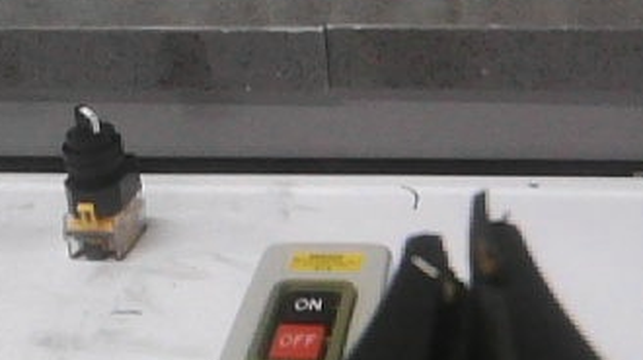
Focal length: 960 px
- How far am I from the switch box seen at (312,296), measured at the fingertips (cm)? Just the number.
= 26.9
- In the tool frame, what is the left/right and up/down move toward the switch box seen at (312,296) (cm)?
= left: 5.7, down: 15.1
